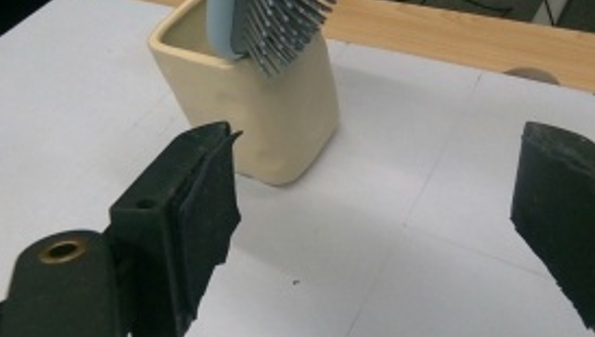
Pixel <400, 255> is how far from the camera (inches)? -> ~10.6 inches.
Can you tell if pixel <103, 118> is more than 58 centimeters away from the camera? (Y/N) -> N.
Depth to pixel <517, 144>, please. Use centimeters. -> ~29.9 centimeters.
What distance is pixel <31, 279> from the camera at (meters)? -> ~0.065 meters.
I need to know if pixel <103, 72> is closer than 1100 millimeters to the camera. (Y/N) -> Y.
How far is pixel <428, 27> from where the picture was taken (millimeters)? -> ~430 millimeters.
